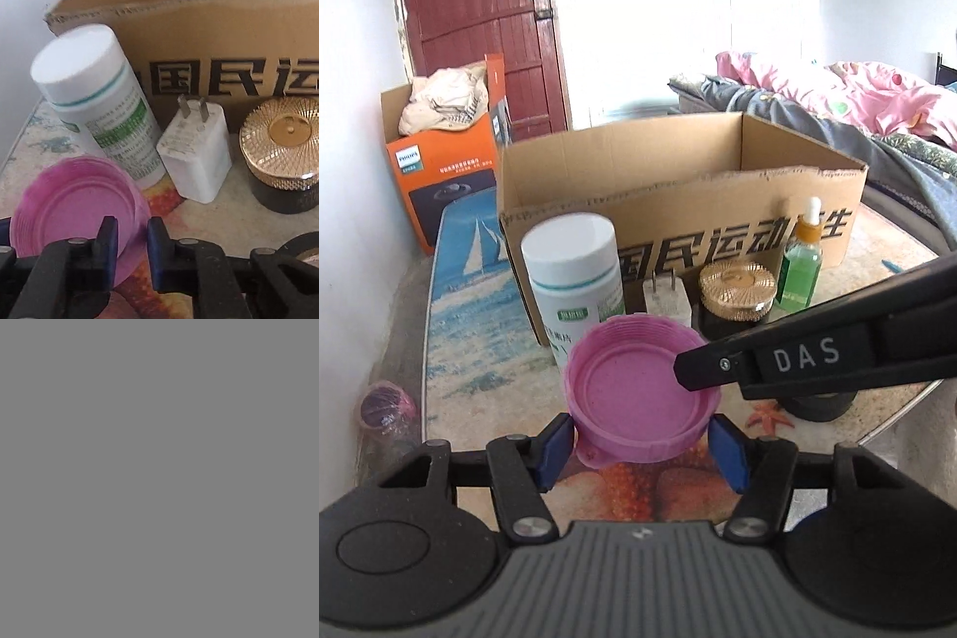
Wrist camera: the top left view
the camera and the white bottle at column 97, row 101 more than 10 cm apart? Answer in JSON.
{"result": true}
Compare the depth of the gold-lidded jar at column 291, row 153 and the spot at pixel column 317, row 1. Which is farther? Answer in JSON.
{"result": "gold-lidded jar at column 291, row 153"}
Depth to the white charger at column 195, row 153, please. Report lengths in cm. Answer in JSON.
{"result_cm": 19.2}
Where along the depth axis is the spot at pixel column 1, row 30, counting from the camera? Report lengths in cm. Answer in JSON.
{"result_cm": 87.1}
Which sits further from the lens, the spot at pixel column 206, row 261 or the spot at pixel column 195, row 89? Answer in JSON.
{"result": "spot at pixel column 195, row 89"}
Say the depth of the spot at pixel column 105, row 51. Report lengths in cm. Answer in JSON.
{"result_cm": 17.0}
